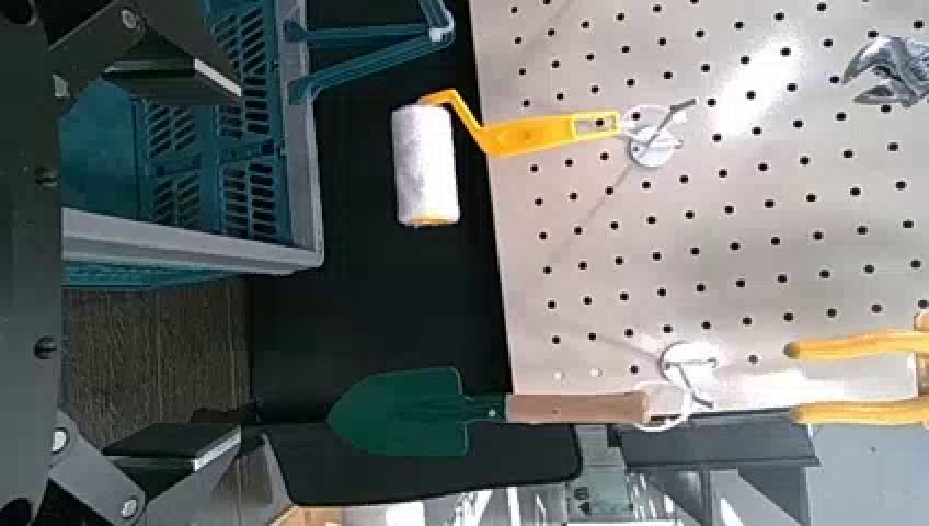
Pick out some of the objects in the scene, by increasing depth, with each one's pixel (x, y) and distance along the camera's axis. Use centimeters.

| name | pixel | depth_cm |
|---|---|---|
| yellow handled pliers | [824, 410] | 27.3 |
| yellow paint roller | [421, 132] | 32.8 |
| teal plastic crate | [215, 169] | 34.9 |
| white pegboard | [789, 209] | 35.9 |
| white pegboard hook | [680, 362] | 36.7 |
| white pegboard hook | [651, 145] | 38.1 |

